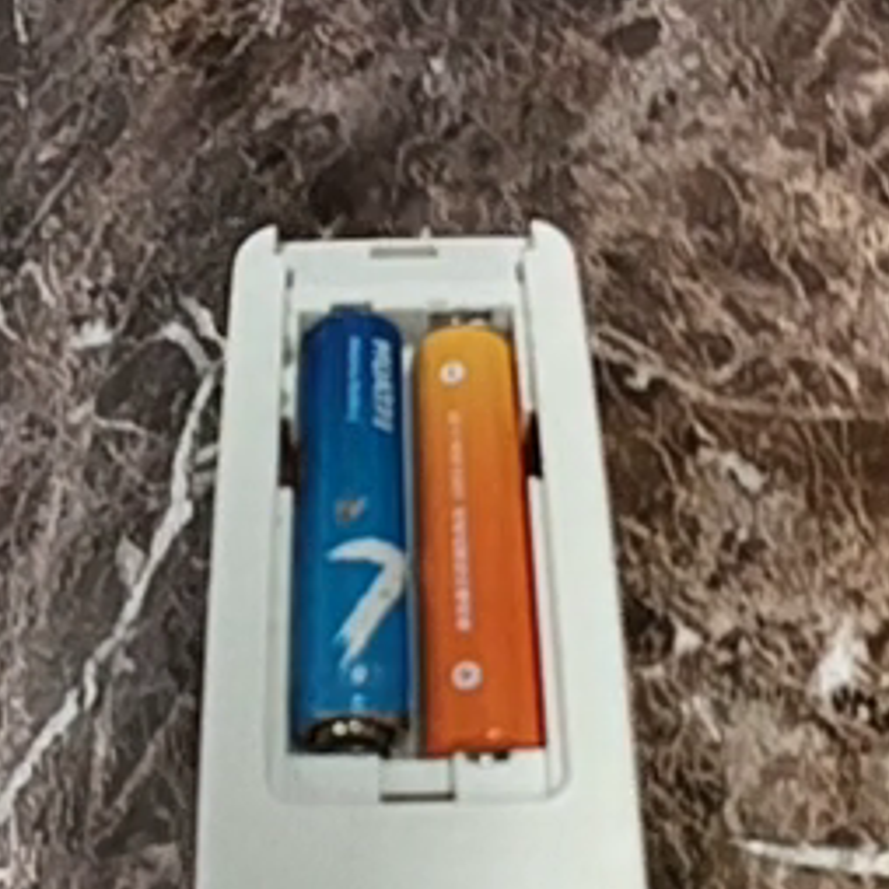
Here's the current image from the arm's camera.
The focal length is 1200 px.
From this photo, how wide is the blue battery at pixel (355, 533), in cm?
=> roughly 1.1 cm
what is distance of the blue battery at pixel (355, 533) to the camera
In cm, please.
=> roughly 10.5 cm
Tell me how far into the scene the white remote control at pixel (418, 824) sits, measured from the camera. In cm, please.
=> roughly 9.0 cm
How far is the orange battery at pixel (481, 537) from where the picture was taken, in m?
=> roughly 0.104 m
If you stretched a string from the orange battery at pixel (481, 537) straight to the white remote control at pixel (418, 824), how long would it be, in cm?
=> roughly 2.6 cm
